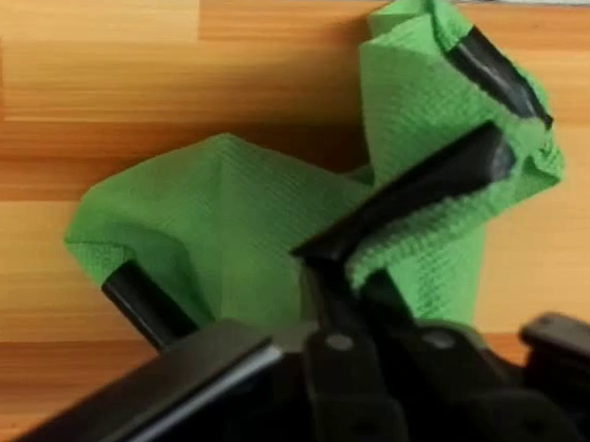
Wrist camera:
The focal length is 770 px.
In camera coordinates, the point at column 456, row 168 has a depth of 0.168 m.
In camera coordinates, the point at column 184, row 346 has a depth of 0.124 m.
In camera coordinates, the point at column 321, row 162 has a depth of 0.317 m.
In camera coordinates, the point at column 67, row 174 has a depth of 0.294 m.
